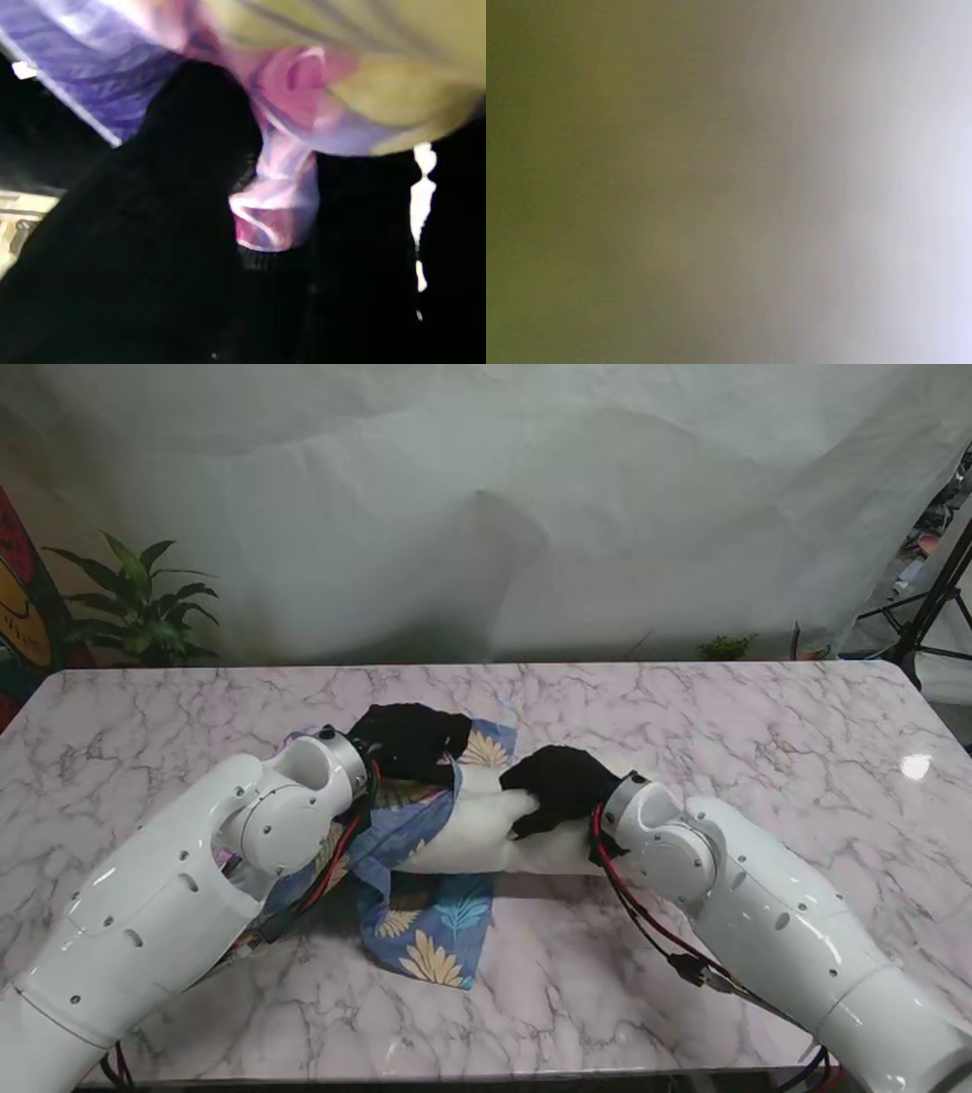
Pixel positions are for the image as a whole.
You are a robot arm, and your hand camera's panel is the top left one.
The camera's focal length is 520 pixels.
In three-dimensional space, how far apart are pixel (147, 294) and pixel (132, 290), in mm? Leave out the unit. 2
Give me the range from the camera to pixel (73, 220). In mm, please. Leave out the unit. 75
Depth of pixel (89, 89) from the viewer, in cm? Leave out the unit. 12.0
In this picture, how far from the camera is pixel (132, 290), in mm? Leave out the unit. 67
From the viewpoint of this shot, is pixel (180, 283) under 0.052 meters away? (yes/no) no
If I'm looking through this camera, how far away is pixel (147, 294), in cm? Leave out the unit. 6.7
